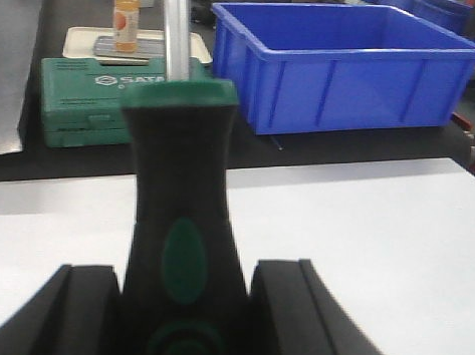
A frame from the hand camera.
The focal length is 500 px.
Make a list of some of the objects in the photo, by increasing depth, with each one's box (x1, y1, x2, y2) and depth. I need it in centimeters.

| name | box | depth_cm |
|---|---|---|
| green toolbox | [41, 58, 210, 147] | 87.9 |
| beige tray | [62, 27, 212, 65] | 133.1 |

